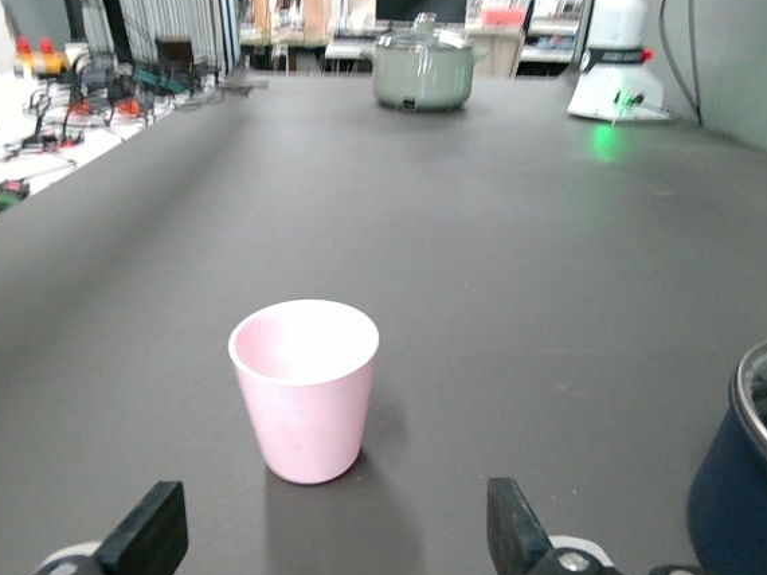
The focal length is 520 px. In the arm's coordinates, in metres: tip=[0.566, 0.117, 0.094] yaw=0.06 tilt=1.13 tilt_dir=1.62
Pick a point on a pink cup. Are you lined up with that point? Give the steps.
Pink cup: at (304, 354)
Spot straight below the gripper: below the picture
Offset right in the picture ≈ -0.028 m
Offset up in the picture ≈ 0.144 m
Picture right, in the arm's axes = (cos(yaw), sin(yaw)) = (cos(0.06), sin(0.06)) = (0.998, 0.060)
Picture up, in the arm's axes = (-sin(yaw), cos(yaw)) = (-0.060, 0.998)
Move = offset right · picture right + offset up · picture up = -0.028 · (0.998, 0.060) + 0.144 · (-0.060, 0.998) = (-0.037, 0.142) m
Target = tip + move = (0.566, 0.117) + (-0.037, 0.142) = (0.529, 0.259) m
Distance to move = √((-0.037)² + 0.142²) = 0.147 m
Lined up (within 0.02 m)? 0.147 ≥ 0.02, so no
